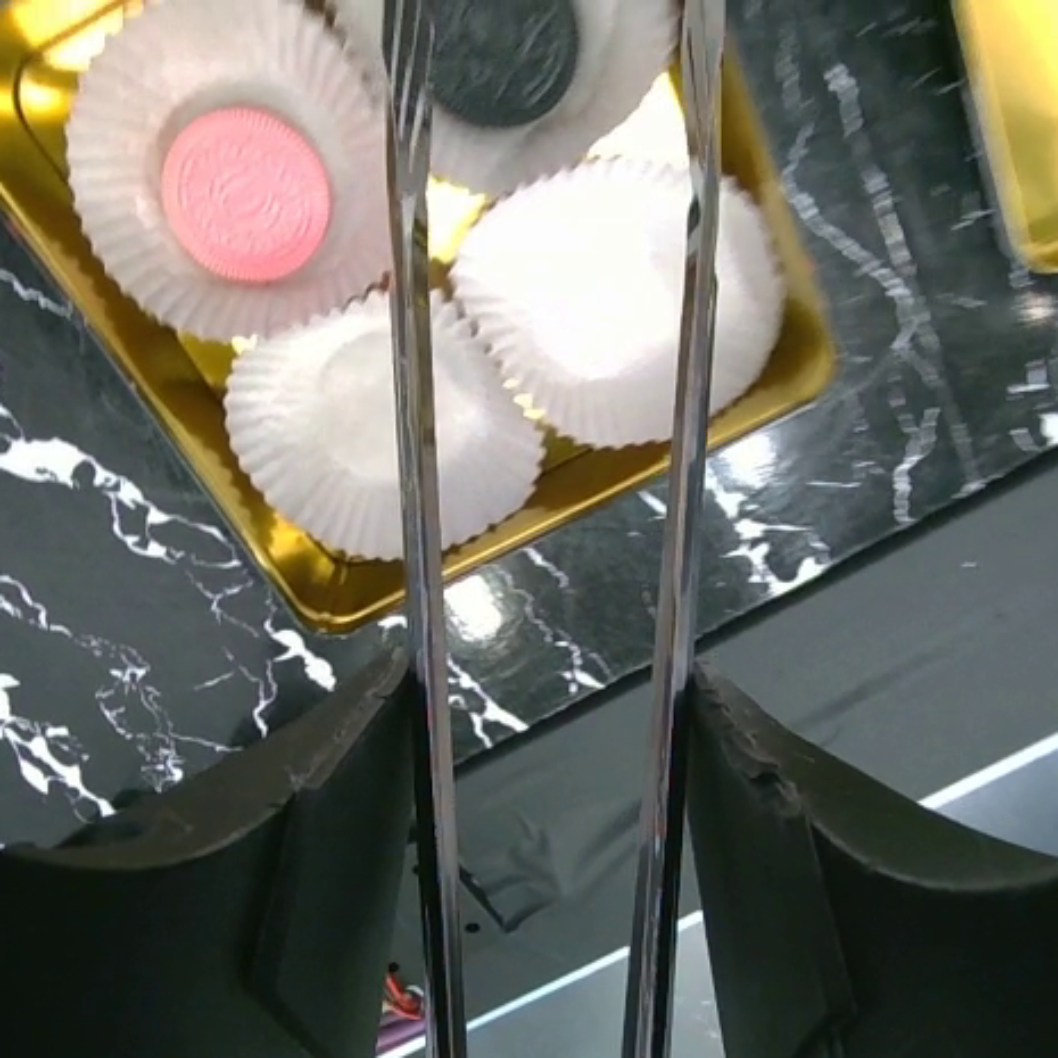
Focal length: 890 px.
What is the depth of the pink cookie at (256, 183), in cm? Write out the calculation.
Physical span ≈ 4.5 cm
Edge pixels: (190, 250), (304, 136)
Span in the image = √((304 − 190)² + (250 − 136)²) = 161 px
Depth = focal length × physical span / span in the image = 890 × 4.5 / 161 = 24.9 cm
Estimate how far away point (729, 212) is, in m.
0.252
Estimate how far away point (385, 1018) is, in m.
0.404
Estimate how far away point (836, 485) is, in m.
0.317
